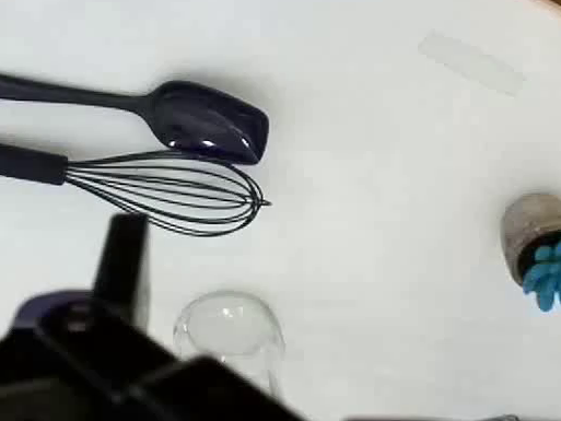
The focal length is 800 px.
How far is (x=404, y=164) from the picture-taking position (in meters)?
0.59

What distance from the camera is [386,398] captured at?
2.401 ft

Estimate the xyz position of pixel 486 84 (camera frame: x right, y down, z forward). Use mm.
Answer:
(140, -86, 553)

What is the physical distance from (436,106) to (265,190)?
0.14 meters

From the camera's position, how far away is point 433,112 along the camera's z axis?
1.851 feet

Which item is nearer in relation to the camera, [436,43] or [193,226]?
[436,43]

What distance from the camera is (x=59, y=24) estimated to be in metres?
0.51

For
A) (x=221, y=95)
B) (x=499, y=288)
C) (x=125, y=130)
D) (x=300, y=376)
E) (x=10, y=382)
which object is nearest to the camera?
(x=10, y=382)

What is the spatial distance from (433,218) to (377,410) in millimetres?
215

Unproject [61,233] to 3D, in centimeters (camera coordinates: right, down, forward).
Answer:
(-16.9, 1.8, 61.2)

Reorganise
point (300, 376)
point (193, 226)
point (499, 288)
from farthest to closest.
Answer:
point (300, 376)
point (499, 288)
point (193, 226)

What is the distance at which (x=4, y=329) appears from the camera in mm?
667

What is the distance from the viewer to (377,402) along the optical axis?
735 mm

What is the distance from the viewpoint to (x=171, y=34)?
0.52 m

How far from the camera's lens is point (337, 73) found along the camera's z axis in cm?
54.2

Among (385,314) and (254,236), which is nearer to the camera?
(254,236)

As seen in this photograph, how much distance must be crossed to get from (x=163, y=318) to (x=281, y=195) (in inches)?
6.12

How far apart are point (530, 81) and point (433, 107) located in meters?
0.07

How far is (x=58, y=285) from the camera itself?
64.2 cm

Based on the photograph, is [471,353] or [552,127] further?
[471,353]

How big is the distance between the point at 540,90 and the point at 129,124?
0.934ft

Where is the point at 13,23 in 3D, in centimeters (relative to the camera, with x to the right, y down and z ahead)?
(-17.4, -12.2, 50.7)

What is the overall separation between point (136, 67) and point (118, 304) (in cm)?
42.9
